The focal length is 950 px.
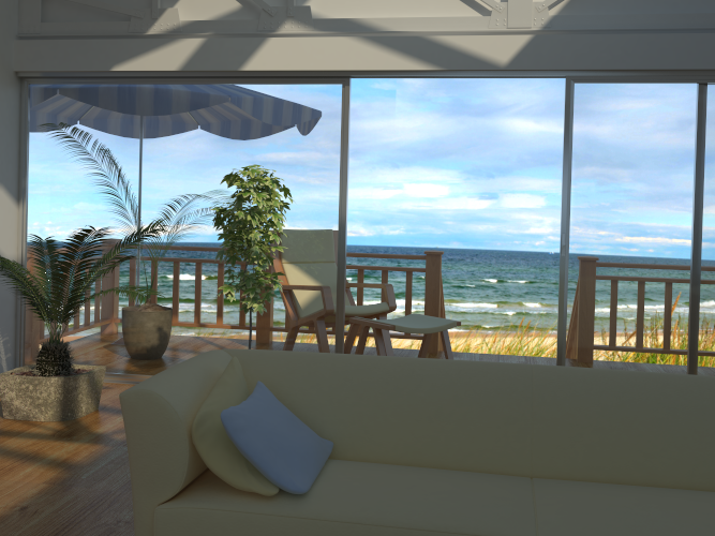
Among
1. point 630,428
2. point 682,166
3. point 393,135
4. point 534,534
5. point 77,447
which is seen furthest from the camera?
point 393,135

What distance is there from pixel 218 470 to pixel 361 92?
978 centimetres

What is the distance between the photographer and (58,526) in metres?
3.46

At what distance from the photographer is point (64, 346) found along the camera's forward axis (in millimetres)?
5145

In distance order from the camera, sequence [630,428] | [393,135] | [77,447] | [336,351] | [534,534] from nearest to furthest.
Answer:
[534,534], [630,428], [77,447], [336,351], [393,135]

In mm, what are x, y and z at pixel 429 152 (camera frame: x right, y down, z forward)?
(918, -1480, 12212)

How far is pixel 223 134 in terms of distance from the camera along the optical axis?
5936 mm

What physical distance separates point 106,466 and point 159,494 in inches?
61.0

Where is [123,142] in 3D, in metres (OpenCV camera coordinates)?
(-1.51, -0.81, 6.04)

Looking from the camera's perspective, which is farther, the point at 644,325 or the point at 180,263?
the point at 180,263

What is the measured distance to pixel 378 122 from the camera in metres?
12.2

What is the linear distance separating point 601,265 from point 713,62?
50.4 inches

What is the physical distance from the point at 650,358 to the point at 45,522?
354 cm

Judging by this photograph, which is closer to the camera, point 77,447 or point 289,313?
point 77,447

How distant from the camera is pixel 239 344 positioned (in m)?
6.01

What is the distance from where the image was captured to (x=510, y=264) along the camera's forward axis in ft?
40.0

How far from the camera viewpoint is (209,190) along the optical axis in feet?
19.6

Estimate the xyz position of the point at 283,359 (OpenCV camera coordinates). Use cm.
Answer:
(-27, 33, 349)

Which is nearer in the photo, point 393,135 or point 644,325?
point 644,325

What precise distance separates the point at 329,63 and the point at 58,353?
2.31 m

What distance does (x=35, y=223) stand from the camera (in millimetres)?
6168

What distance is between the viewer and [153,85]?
5.98 metres

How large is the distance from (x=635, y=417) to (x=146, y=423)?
62.4 inches
